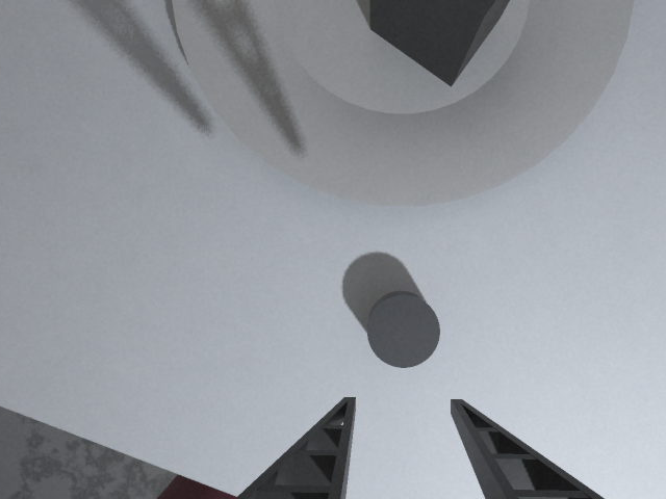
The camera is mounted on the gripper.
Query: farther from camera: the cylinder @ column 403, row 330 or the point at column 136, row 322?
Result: Probably the point at column 136, row 322.
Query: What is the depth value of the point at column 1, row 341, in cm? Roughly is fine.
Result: Somewhere near 27 cm.
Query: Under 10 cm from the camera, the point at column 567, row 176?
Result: No.
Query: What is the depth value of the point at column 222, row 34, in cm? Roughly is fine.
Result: 24 cm.
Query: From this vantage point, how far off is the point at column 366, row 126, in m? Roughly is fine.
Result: Its depth is about 0.24 m.
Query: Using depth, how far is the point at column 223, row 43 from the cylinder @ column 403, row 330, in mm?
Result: Roughly 187 mm.
